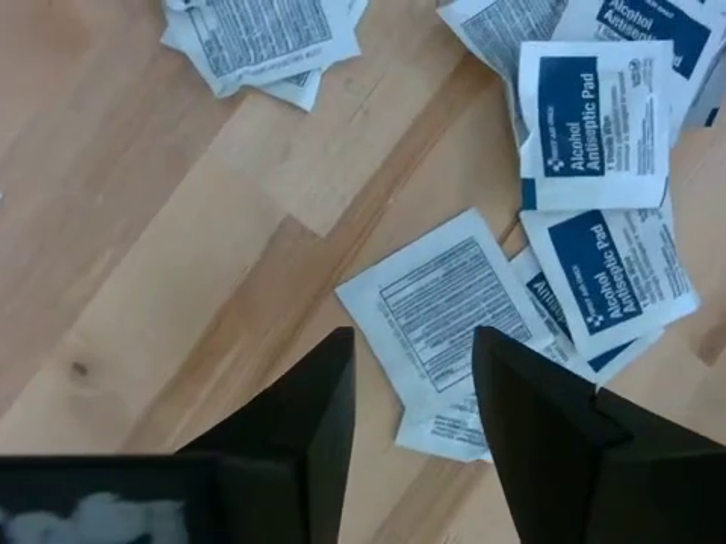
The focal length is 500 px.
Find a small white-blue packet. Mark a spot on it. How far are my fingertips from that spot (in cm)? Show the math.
Where the fingertips would meet: pixel (424, 355), depth ≈ 10.9 cm
Small white-blue packet: pixel (595, 105), depth ≈ 15.0 cm
Ahead = object depth - fingertip depth = 15.0 - 10.9 = 4.1 cm
Right of the fingertips ≈ 5.6 cm
Down from the fingertips ≈ -6.9 cm
Distance = √(ahead² + right² + down²) = √(4.1² + 5.6² + (-6.9)²) = 9.8 cm
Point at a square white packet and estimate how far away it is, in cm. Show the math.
Pixel: (439, 289)
Opposite edges: (377, 356), (514, 276)
Size in pixels = √((514 - 377)² + (356 - 276)²) = 159 px
True size ≈ 5.0 cm
Distance from the camera = focal length × true size / size in pixels = 500 × 5.0 / 159 = 15.7 cm
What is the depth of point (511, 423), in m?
0.084
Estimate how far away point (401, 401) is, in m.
0.155
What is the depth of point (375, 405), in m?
0.155
